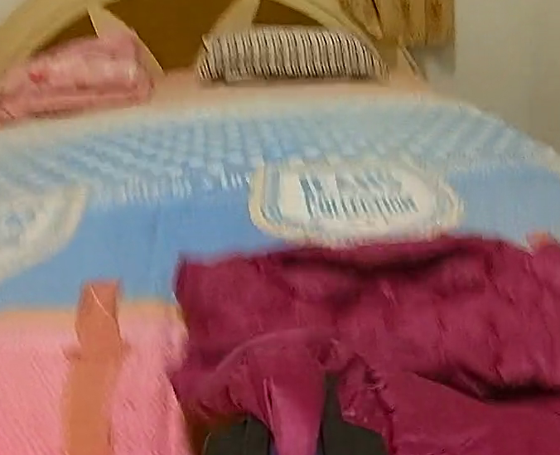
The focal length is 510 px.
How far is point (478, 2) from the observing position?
199.9cm

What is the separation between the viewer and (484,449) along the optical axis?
0.866 feet

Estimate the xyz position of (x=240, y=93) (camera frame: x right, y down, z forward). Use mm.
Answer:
(-124, -422, 1564)

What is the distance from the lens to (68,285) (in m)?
0.580

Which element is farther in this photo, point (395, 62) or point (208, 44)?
point (395, 62)

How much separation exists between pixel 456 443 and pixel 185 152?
0.869m

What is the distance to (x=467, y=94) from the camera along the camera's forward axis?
7.163ft

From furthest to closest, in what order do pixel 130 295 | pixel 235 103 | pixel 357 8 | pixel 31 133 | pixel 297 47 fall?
pixel 357 8 > pixel 297 47 > pixel 235 103 > pixel 31 133 > pixel 130 295

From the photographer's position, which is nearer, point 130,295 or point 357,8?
point 130,295

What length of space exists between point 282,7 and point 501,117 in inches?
45.38

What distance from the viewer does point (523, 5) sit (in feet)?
6.614

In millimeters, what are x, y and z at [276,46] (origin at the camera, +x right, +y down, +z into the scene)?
(-14, -624, 1684)

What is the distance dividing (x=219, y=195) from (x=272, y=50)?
3.383 feet

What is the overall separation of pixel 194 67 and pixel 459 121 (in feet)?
3.693

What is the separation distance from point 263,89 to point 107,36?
27.92 inches

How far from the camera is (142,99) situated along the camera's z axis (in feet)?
5.026

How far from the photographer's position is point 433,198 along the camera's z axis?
2.628 feet

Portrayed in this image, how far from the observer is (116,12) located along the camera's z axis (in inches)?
70.70

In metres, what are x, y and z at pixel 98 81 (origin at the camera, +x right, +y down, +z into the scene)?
(-0.573, -0.464, 1.493)

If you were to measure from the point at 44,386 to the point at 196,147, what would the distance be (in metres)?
0.713

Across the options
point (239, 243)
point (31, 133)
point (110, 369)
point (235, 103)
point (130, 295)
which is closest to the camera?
point (110, 369)

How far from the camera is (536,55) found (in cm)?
204.1

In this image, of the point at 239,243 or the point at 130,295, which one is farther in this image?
the point at 239,243
